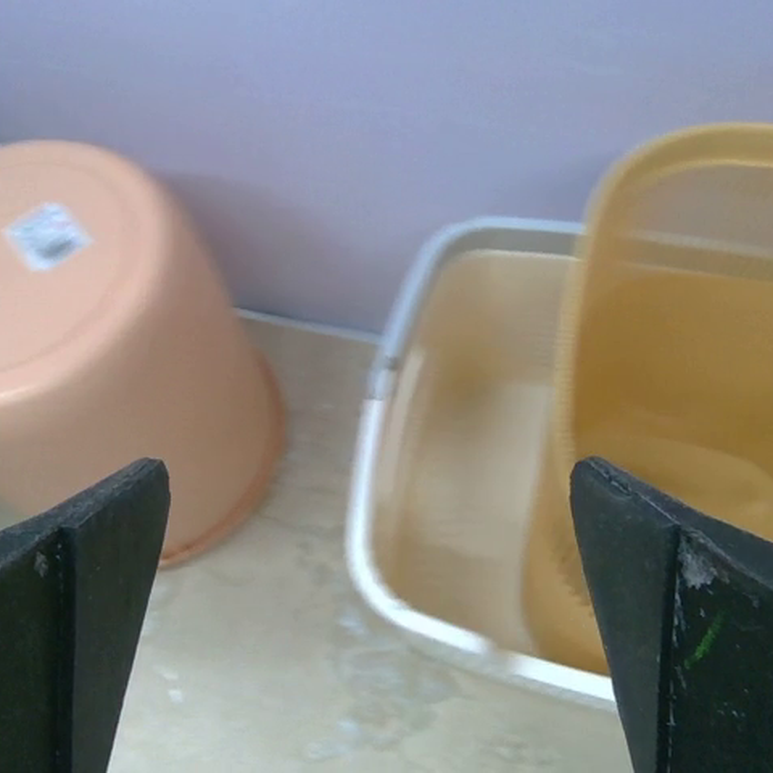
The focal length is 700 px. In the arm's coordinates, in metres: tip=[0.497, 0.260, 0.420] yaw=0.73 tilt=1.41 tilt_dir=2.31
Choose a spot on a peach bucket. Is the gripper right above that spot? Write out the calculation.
Peach bucket: pixel (34, 322)
Spot straight below the gripper: (404, 693)
Offset right in the picture ~ -0.186 m
Offset up in the picture ~ 0.154 m
Picture right, in the arm's axes = (cos(yaw), sin(yaw)) = (cos(0.73), sin(0.73)) = (0.745, 0.667)
Picture up, in the arm's axes = (-sin(yaw), cos(yaw)) = (-0.667, 0.745)
Move = offset right * picture right + offset up * picture up = -0.186 * (0.745, 0.667) + 0.154 * (-0.667, 0.745) = (-0.241, -0.009) m
Goal = tip + move = (0.497, 0.260) + (-0.241, -0.009) = (0.256, 0.251) m
Distance to move = sqrt((-0.241)**2 + (-0.009)**2) = 0.241 m
Lined up (within 0.02 m)? 0.241 >= 0.02, so no
